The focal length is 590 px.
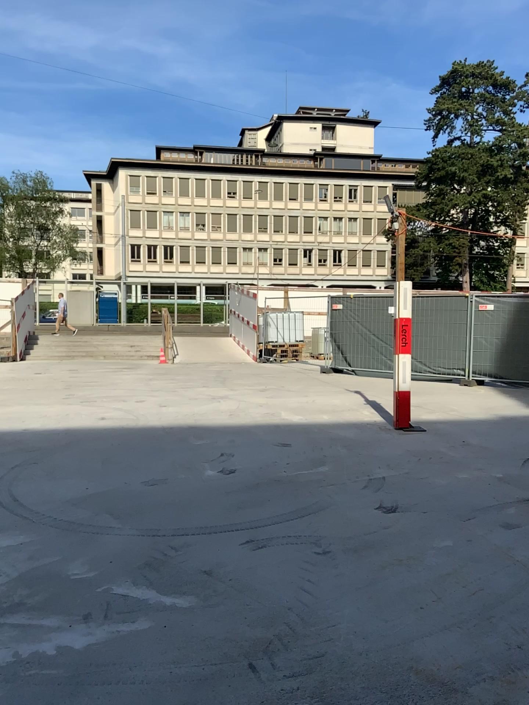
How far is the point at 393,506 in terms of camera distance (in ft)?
15.4

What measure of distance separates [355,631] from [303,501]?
6.15ft

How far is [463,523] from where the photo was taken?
14.3 ft

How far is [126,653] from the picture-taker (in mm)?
2701

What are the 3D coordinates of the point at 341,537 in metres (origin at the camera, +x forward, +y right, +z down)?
(4.11, 0.55, 1.35)

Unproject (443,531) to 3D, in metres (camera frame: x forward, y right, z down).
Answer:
(4.20, 1.29, 1.34)

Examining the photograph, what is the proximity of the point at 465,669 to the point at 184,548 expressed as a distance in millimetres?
1919

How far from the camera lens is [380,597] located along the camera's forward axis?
324cm

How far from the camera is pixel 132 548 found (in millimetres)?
3875

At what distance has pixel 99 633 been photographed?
2863 millimetres

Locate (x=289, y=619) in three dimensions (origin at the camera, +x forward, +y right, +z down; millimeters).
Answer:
(3016, 134, 1417)

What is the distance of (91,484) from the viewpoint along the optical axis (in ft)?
16.3

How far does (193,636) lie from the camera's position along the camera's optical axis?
285 cm

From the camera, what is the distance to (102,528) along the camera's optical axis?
4.17m
